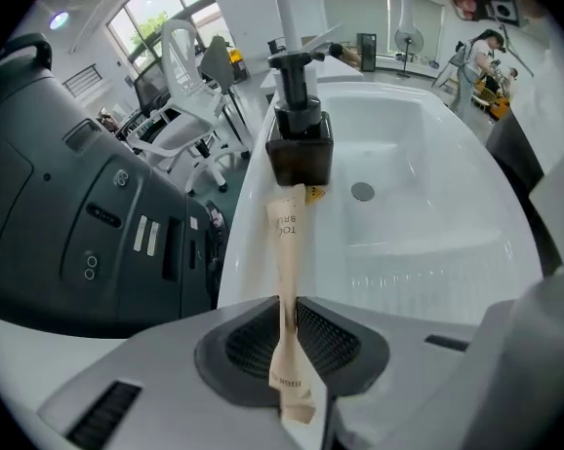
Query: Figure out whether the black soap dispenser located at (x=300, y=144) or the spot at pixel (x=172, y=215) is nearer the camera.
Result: The black soap dispenser located at (x=300, y=144)
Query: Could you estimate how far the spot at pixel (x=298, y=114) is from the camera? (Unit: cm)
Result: 11.4 cm
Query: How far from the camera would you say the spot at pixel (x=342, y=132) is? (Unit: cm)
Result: 35.8 cm
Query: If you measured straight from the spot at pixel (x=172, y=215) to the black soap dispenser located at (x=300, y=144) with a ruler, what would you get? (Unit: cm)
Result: 48.6 cm
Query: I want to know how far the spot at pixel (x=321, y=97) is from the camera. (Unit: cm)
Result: 30.1 cm
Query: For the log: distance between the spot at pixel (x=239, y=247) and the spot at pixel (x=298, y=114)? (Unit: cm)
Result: 13.8 cm
